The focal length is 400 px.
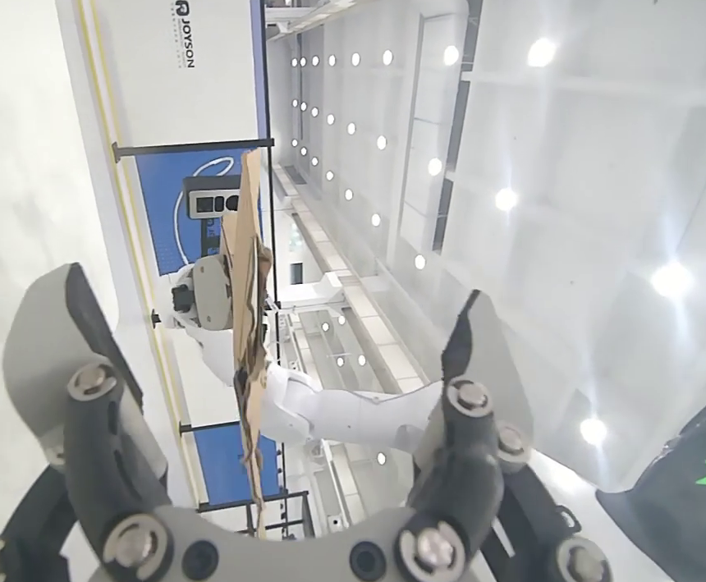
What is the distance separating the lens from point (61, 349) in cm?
7.7

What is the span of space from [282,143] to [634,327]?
6538mm

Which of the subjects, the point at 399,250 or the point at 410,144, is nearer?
the point at 410,144

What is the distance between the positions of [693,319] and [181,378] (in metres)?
4.707

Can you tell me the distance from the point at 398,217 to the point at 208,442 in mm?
4418

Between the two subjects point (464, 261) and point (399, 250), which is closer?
point (464, 261)

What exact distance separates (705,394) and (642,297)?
37.02 inches

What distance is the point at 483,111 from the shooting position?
5.001 meters

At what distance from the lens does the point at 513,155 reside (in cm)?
476.6

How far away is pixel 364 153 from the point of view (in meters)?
7.264

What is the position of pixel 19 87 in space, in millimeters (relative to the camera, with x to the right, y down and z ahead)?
(-331, -206, 332)

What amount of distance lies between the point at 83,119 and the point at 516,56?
4.474 meters

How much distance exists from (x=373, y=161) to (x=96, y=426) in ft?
24.155

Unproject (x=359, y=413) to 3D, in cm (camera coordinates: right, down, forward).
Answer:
(0.9, 19.5, 64.0)

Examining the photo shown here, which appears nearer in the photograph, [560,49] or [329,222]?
[560,49]

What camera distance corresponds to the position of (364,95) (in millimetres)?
6925

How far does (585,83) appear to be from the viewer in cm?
396.3

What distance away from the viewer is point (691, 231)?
354.4cm

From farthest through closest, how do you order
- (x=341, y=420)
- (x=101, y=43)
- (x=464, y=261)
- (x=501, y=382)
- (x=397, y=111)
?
(x=397, y=111)
(x=464, y=261)
(x=101, y=43)
(x=341, y=420)
(x=501, y=382)

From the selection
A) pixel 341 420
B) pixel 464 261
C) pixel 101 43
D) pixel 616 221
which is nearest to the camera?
pixel 341 420

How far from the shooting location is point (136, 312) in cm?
282.8

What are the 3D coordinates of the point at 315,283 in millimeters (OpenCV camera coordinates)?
(-703, -138, 7412)

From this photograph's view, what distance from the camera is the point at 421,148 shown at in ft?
19.749
